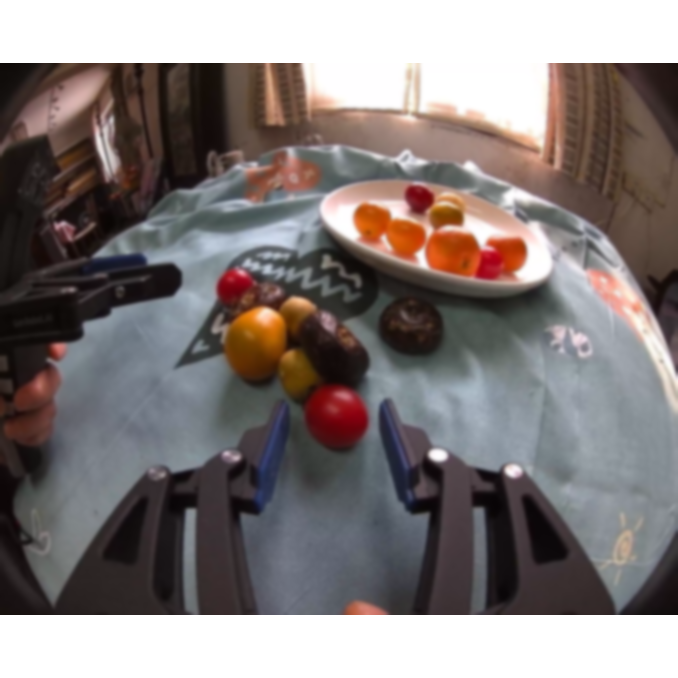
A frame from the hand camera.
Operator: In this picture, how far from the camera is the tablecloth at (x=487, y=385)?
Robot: Depth: 5.3 in.
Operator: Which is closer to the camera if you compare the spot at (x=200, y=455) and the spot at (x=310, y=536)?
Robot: The spot at (x=310, y=536).
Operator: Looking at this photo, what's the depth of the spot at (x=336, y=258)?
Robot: Estimated at 8.3 in.
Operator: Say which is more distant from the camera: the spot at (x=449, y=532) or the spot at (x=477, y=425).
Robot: My answer is the spot at (x=477, y=425).
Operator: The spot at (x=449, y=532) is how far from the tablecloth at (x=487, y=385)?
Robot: Around 4.4 in, point to point.
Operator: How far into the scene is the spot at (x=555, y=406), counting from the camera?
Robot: 4.5 in, roughly.
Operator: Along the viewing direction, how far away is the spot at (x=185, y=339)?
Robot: About 7.0 in from the camera.
